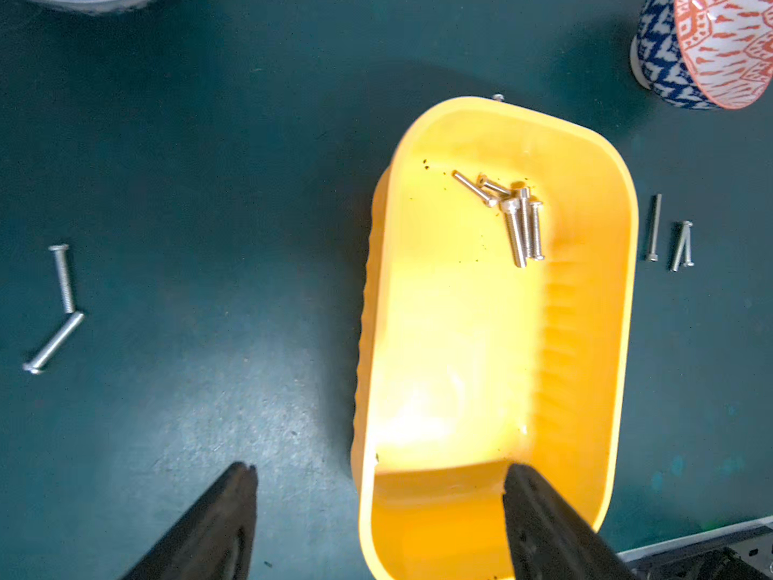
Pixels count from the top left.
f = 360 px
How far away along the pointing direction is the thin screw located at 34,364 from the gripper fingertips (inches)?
3.1
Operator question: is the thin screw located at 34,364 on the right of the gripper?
No.
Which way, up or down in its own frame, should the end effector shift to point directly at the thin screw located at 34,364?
down
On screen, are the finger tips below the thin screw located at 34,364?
Yes.
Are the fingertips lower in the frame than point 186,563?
No.
